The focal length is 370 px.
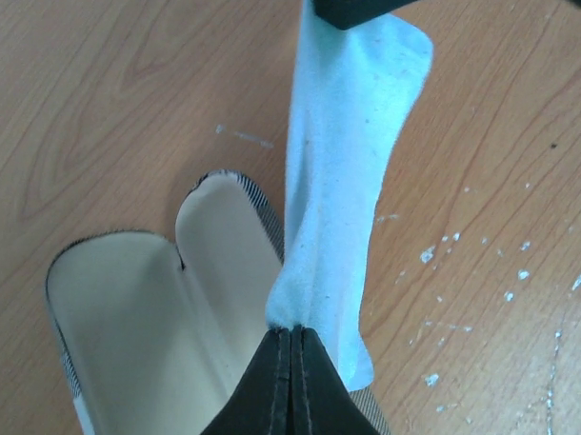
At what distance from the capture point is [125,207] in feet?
0.64

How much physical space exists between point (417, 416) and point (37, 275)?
0.20 meters

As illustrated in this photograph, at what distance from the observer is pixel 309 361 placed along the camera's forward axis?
7.5 centimetres

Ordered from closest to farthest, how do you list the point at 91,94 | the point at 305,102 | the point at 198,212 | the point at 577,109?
the point at 305,102, the point at 198,212, the point at 577,109, the point at 91,94

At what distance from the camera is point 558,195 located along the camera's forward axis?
179 millimetres

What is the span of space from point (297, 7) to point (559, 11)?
0.459ft

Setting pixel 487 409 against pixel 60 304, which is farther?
pixel 487 409

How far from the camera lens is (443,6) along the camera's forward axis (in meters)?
0.20

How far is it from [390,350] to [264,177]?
10.3 cm

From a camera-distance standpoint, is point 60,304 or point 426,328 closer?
point 60,304

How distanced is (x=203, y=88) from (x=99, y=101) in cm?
6.1

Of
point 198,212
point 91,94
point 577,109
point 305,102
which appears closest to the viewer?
point 305,102

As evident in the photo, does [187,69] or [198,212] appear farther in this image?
[187,69]

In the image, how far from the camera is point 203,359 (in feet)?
0.54

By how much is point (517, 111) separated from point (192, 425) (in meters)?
0.21

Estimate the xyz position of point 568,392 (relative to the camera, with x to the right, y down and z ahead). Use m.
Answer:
(0.121, 0.076, 0.163)

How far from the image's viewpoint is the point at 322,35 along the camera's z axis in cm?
12.6

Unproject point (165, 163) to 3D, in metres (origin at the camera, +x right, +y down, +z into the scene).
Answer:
(-0.067, -0.029, 0.199)

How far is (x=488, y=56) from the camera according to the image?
196mm

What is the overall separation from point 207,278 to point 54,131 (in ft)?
0.42

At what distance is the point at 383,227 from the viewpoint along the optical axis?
183 mm

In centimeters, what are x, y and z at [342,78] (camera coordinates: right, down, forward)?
(1.8, -4.8, 12.8)

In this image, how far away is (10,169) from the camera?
0.674ft
